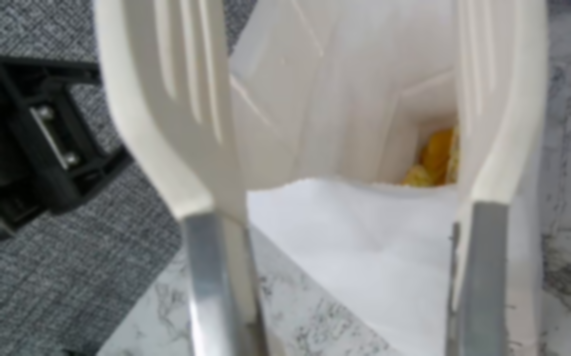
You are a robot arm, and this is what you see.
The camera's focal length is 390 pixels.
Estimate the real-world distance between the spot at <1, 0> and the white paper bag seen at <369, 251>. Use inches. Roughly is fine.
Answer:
19 in
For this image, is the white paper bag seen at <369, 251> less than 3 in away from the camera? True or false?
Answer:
false
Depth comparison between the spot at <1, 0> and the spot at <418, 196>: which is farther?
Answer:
the spot at <1, 0>
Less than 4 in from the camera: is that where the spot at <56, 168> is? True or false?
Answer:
false
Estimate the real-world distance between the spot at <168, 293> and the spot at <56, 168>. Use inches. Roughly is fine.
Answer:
15 in
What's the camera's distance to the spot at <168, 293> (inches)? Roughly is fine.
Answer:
22 in
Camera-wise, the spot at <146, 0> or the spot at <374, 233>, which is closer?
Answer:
the spot at <146, 0>
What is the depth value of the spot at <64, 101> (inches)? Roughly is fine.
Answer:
9 in
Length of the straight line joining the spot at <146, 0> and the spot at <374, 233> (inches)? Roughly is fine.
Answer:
4 in
